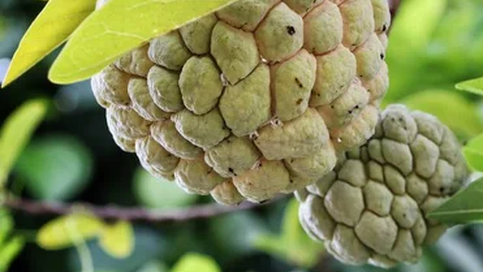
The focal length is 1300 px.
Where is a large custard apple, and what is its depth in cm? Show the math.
Pixel: (251, 80)
Opposite edges: (111, 126), (387, 27)
Size in pixels = √((387 − 111)² + (126 − 27)²) = 293 px
Physical size ≈ 8.9 cm
Distance from the camera = focal length × physical size ÷ size in pixels = 1300 × 8.9 ÷ 293 = 39.5 cm
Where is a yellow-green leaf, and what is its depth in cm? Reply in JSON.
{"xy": [167, 7], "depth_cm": 35.1}
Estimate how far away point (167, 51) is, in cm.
38.1
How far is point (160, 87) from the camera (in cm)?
38.4
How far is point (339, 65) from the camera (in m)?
0.393
